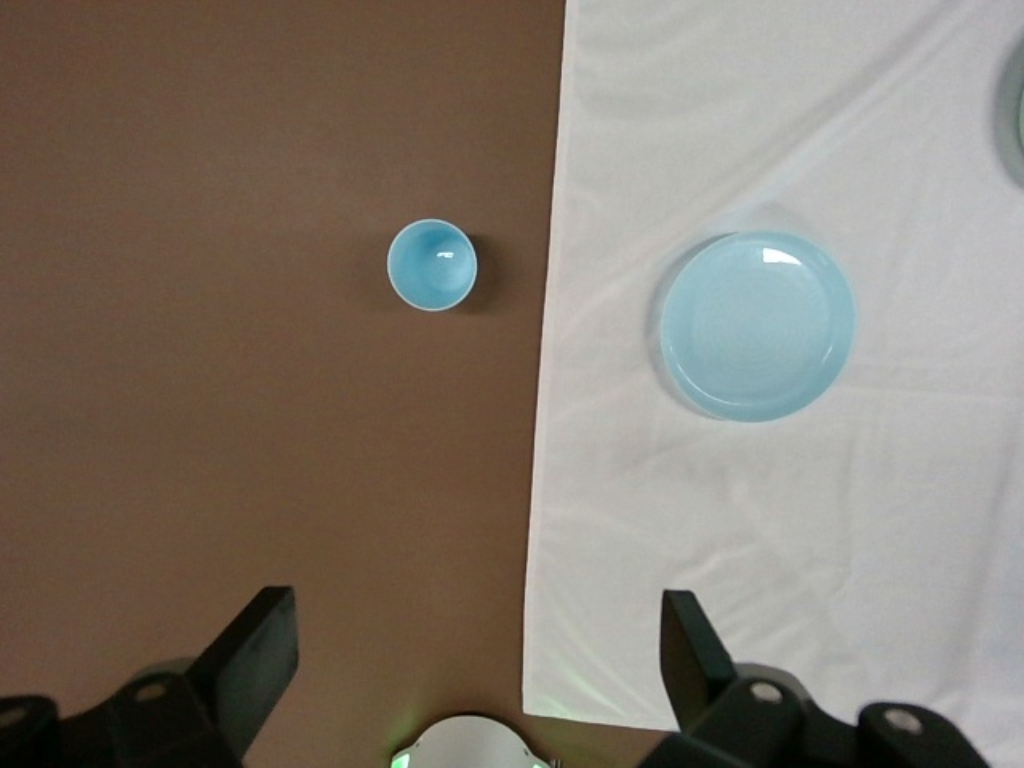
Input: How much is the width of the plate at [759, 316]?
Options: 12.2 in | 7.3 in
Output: 7.3 in
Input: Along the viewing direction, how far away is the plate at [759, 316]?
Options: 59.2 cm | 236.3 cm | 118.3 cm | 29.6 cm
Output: 59.2 cm
